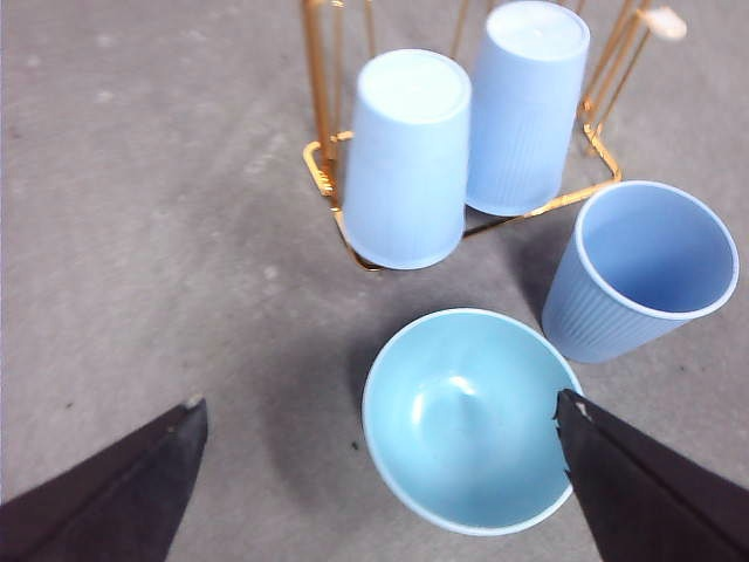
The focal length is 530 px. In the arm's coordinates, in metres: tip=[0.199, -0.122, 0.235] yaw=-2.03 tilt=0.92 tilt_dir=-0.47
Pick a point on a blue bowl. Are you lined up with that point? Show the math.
Blue bowl: at (464, 385)
Spot straight below the gripper: (382, 533)
Error right in the picture ≈ 0.053 m
Error up in the picture ≈ 0.083 m
Picture right, in the arm's axes = (cos(yaw), sin(yaw)) = (cos(-2.03), sin(-2.03)) = (-0.443, -0.896)
Picture up, in the arm's axes = (-sin(yaw), cos(yaw)) = (0.896, -0.443)
Move = error right × picture right + error up × picture up = 0.053 × (-0.443, -0.896) + 0.083 × (0.896, -0.443) = (0.051, -0.084) m
Target = tip + move = (0.199, -0.122) + (0.051, -0.084) = (0.250, -0.206) m
Length of the move = √(0.051² + (-0.084)²) = 0.098 m
Lined up (within 0.02 m)? 0.098 ≥ 0.02, so no
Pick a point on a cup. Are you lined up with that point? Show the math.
Cup: at (648, 264)
Spot straight below the gripper: (382, 533)
Error right in the picture ≈ 0.164 m
Error up in the picture ≈ 0.142 m
Picture right, in the arm's axes = (cos(yaw), sin(yaw)) = (cos(-2.03), sin(-2.03)) = (-0.443, -0.896)
Picture up, in the arm's axes = (-sin(yaw), cos(yaw)) = (0.896, -0.443)
Move = error right × picture right + error up × picture up = 0.164 × (-0.443, -0.896) + 0.142 × (0.896, -0.443) = (0.055, -0.210) m
Target = tip + move = (0.199, -0.122) + (0.055, -0.210) = (0.254, -0.332) m
Length of the move = √(0.055² + (-0.210)²) = 0.217 m
Lined up (within 0.02 m)? 0.217 ≥ 0.02, so no
